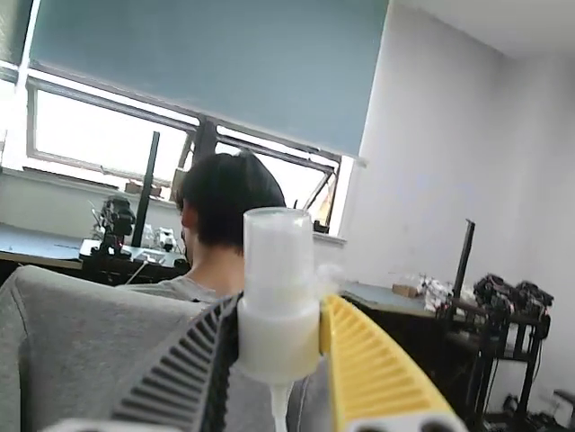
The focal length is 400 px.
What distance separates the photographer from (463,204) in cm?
301.9

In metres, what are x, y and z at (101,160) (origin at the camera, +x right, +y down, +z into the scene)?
(-1.055, -0.317, 2.283)

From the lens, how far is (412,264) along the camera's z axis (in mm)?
2890

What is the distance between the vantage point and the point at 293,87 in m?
2.393

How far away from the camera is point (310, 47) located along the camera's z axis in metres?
2.413

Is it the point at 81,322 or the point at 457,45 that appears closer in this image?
the point at 81,322

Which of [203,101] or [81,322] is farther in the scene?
[203,101]

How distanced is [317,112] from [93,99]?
1252 millimetres

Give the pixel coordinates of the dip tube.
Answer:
(278,400)

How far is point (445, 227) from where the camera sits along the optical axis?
117.21 inches

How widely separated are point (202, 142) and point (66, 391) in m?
1.927

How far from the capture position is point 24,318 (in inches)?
18.92

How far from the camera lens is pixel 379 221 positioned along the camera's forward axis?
2.757m

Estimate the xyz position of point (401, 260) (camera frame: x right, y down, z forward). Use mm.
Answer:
(789, 304, 2853)

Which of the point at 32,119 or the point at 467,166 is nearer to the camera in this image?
the point at 32,119

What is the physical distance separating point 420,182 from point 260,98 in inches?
50.38

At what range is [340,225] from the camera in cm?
265.3

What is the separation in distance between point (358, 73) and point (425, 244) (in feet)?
4.200
